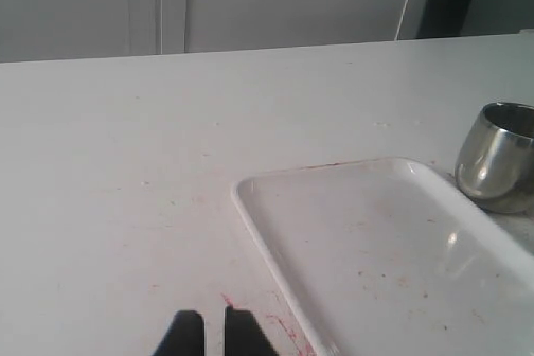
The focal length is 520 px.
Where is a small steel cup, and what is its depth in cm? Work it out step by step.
Location: (500, 168)
Endpoints: (501, 103), (501, 212)
Apparent size = 212 - 103 = 109 px
Physical size ≈ 10.4 cm
Distance = focal length * physical size / apparent size = 520 * 10.4 / 109 = 49.6 cm
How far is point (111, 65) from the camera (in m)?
0.723
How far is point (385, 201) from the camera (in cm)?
49.9
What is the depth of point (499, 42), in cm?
87.8
